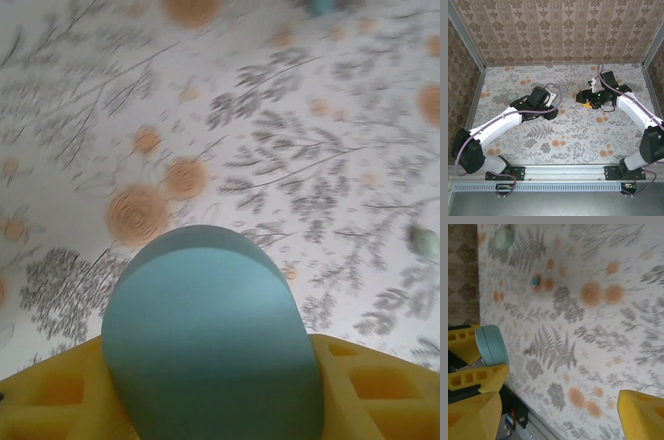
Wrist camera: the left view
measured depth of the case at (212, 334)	2.6 inches
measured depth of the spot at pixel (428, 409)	2.3 inches
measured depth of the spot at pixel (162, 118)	10.0 inches
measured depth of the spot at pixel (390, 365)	2.8 inches
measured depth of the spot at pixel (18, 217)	9.0 inches
